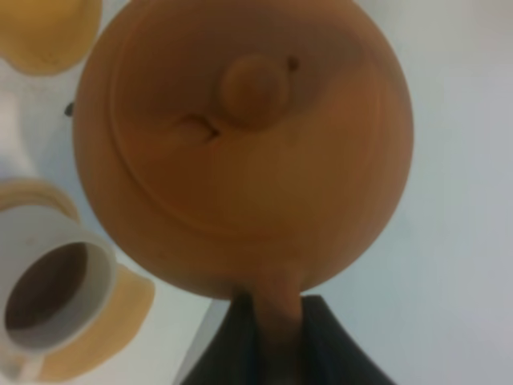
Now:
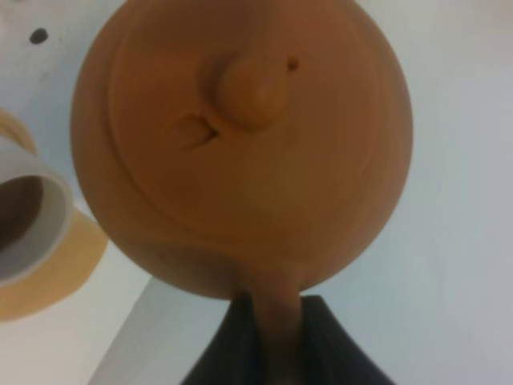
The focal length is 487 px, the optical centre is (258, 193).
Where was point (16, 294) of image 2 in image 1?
[72, 354]
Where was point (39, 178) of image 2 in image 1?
[83, 244]
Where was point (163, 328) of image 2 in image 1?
hidden
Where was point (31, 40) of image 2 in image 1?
[66, 113]
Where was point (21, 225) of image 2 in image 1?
[70, 289]
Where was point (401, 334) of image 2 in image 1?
[465, 359]
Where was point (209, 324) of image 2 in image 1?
hidden
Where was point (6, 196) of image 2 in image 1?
[54, 263]
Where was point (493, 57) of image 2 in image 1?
out of view
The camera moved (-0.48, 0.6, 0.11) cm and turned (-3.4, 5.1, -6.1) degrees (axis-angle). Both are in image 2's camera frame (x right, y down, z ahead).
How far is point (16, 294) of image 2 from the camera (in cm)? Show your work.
Same point in image 1: (72, 354)
Lens distortion: small
Without the rotation = (72, 354) rotated by (3.4, -5.1, 6.1) degrees = (9, 305)
Shift in y = 305 − 294 = 11 px
Pixels from centre = 305 − 193 = 112 px
Depth = (focal length × move down − pixels from centre × move ahead) ÷ shift = (487 × 0.6 − 112 × 0.11) ÷ 11 = (292.2 − 12.32) ÷ 11 = 279.88 ÷ 11 = 25.4 cm
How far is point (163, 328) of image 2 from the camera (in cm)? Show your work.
Same point in image 1: hidden, so can't triangulate
Estimated depth ≈ 42.9 cm
